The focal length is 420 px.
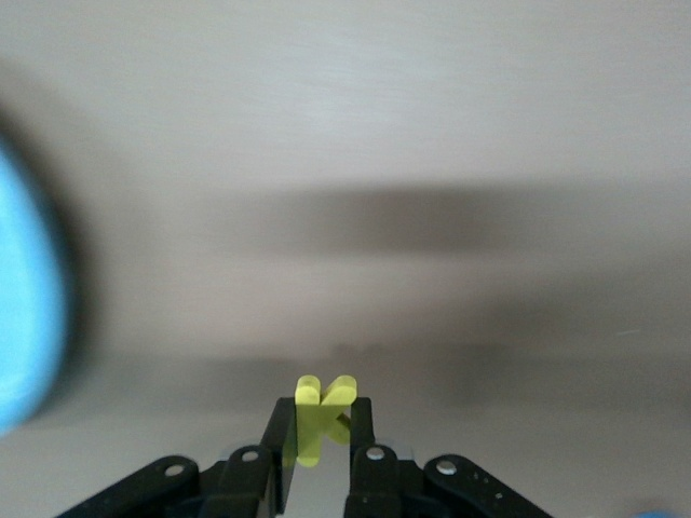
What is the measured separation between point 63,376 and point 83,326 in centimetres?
3.5

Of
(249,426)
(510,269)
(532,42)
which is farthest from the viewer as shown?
(249,426)

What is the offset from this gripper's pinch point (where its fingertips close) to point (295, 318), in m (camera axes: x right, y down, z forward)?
(-0.015, -0.036, 0.035)

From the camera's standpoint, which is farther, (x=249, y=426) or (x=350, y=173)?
(x=249, y=426)

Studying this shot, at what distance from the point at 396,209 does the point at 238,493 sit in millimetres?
124

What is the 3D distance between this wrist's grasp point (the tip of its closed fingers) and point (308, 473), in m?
0.077

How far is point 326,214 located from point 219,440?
0.137 meters

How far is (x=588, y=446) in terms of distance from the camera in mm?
200

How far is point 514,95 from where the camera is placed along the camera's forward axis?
0.164 meters

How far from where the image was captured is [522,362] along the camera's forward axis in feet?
0.633

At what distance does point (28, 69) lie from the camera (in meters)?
0.181

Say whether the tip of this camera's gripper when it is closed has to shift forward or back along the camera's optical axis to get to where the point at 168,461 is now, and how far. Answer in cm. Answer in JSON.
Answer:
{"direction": "back", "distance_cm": 5.4}

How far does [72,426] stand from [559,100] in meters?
0.290

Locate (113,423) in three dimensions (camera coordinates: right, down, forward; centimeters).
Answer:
(-12.9, 8.8, 22.7)

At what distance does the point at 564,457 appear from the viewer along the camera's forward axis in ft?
0.668

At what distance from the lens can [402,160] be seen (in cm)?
17.5

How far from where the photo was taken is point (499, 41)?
0.160m

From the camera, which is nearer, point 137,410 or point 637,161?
point 637,161

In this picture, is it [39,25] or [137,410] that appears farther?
[137,410]

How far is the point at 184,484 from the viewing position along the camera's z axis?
0.347 ft

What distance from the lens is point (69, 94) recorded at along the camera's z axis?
0.596ft

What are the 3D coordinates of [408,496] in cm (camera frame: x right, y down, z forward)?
(1.5, 6.0, 10.6)

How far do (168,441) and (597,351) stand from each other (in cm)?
22.2

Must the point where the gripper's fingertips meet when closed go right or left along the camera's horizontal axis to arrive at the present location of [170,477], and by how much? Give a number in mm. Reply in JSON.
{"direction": "left", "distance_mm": 35}

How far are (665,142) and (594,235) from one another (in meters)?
0.043

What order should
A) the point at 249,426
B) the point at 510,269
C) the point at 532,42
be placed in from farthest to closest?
the point at 249,426, the point at 510,269, the point at 532,42

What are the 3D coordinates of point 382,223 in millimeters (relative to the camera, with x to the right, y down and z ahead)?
(15, -17, 183)
